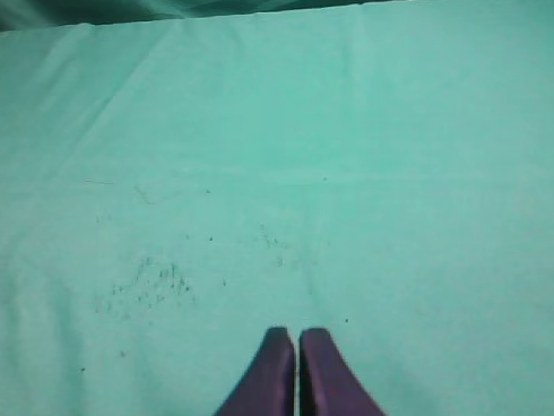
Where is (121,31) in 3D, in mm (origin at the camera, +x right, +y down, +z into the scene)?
(-196, -224, 711)

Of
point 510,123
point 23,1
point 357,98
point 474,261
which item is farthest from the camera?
point 23,1

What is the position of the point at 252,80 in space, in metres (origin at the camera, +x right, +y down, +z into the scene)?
(-0.024, -0.124, 0.542)

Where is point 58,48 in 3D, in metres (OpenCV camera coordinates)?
(-0.270, -0.198, 0.698)

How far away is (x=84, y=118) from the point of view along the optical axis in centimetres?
53.2

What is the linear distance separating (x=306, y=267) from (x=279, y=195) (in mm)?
76

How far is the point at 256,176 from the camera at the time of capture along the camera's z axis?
1.360 feet

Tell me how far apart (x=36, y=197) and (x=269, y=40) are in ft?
1.006

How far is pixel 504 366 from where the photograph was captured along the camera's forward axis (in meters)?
0.261

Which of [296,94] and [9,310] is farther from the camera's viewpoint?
[296,94]

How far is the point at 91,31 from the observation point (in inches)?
28.73

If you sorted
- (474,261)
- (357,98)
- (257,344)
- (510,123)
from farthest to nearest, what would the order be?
(357,98) > (510,123) > (474,261) > (257,344)

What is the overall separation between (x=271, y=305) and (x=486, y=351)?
114 mm

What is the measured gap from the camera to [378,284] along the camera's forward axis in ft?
1.026

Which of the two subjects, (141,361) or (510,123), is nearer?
(141,361)

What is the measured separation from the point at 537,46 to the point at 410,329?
0.352m

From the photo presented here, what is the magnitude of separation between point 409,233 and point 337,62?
10.21 inches

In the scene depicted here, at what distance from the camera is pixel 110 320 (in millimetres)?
322

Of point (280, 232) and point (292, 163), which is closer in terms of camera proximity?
point (280, 232)

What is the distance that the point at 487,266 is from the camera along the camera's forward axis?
311 millimetres

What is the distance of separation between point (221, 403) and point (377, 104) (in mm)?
294

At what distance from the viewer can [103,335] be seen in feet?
1.030

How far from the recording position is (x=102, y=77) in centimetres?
60.2
